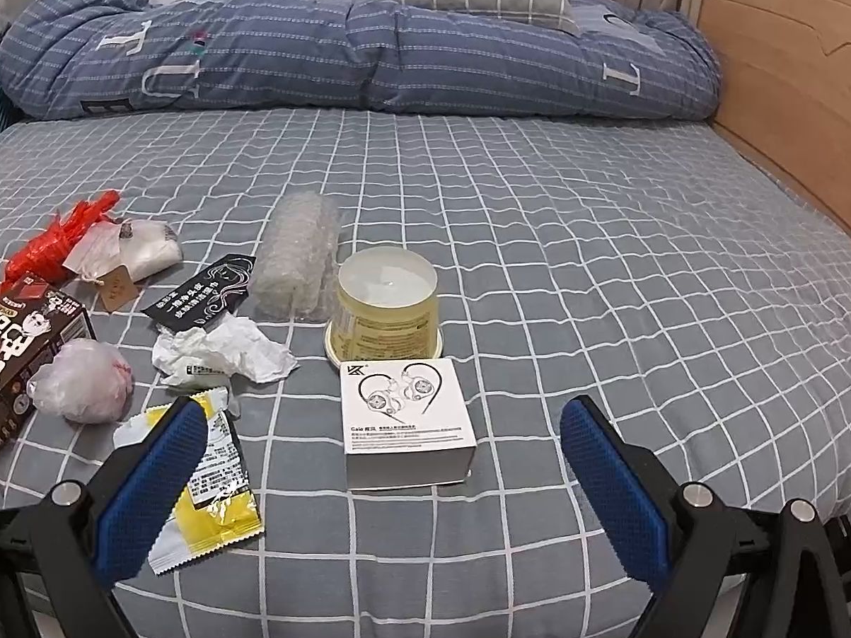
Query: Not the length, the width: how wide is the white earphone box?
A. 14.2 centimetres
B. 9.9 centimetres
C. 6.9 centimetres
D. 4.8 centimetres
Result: C
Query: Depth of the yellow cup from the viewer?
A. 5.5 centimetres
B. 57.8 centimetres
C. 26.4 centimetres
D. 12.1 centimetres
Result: C
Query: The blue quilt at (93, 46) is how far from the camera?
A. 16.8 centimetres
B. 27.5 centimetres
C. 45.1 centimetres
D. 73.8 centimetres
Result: D
